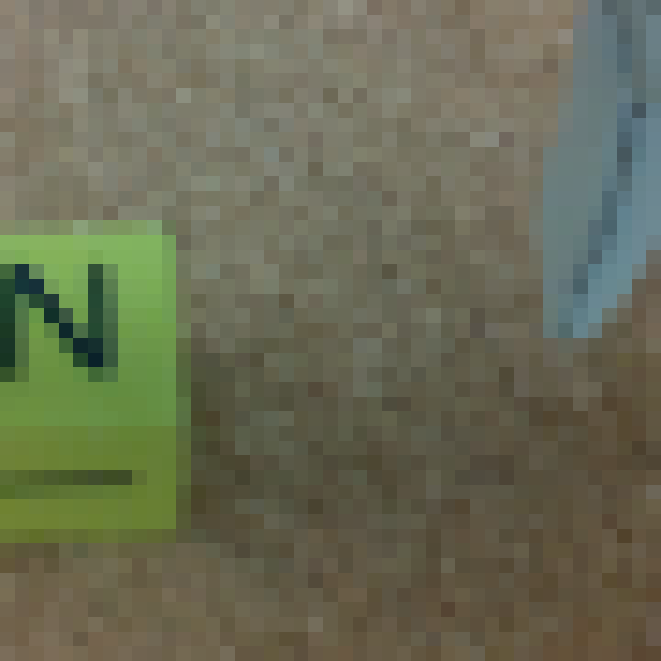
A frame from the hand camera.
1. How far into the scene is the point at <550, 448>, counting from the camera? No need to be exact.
Approximately 26 centimetres.
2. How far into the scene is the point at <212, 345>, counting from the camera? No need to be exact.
Approximately 26 centimetres.
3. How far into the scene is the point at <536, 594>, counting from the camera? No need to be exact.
Approximately 24 centimetres.
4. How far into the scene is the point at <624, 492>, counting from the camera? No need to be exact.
Approximately 26 centimetres.
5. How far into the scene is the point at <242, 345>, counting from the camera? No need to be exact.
Approximately 26 centimetres.
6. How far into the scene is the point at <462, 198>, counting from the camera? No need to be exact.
Approximately 29 centimetres.
